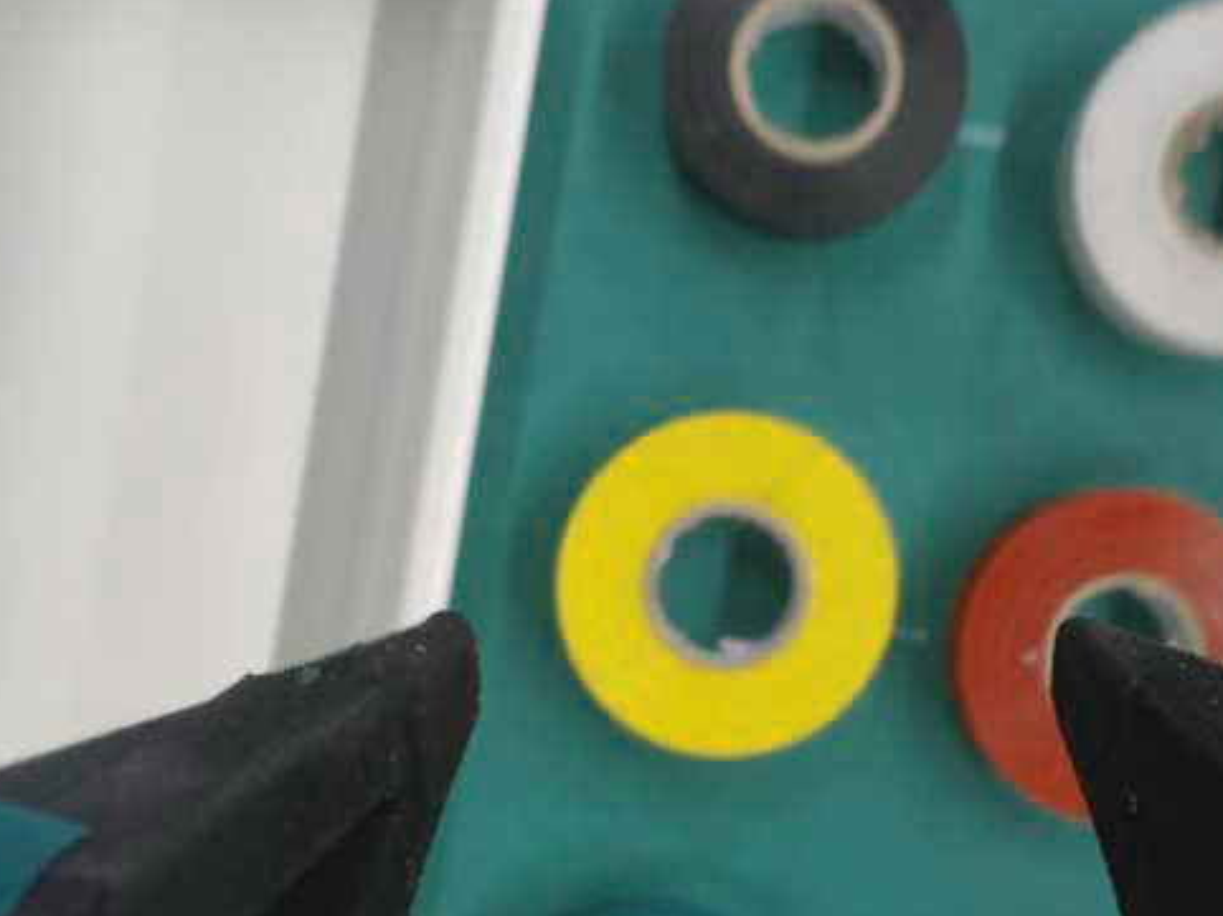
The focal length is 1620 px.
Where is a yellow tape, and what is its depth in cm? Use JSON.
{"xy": [752, 465], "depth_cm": 35.5}
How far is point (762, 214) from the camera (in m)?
0.353
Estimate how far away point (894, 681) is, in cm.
37.9
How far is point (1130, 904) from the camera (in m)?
0.144
